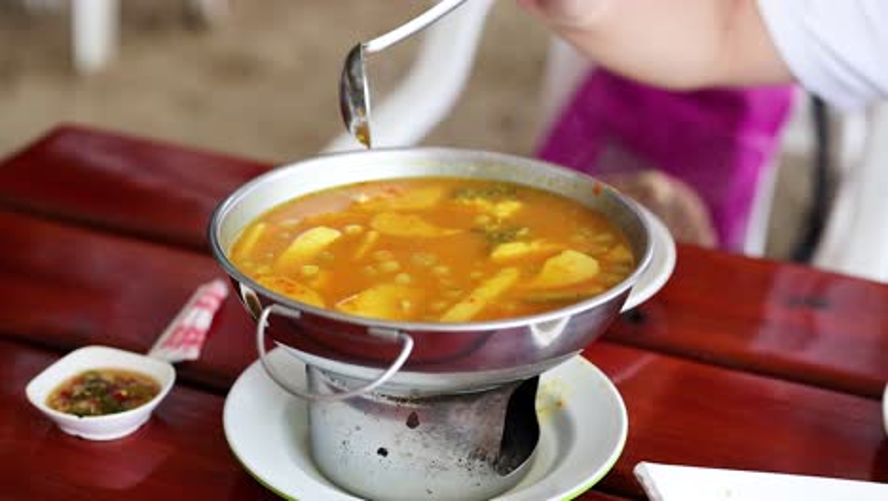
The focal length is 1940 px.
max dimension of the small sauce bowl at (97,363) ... 8.6 centimeters
